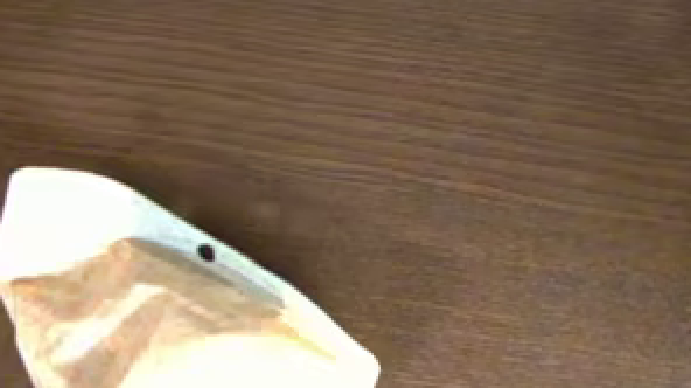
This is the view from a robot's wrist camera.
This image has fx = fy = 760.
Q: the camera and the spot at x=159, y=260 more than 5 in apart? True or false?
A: True.
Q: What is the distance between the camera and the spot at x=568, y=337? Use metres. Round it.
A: 0.29 m.
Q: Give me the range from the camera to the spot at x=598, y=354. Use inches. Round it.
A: 11 in.
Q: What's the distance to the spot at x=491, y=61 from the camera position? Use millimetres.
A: 315 mm.
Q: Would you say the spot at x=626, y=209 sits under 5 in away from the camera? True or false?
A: False.
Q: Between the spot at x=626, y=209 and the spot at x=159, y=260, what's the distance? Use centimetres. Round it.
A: 18 cm.
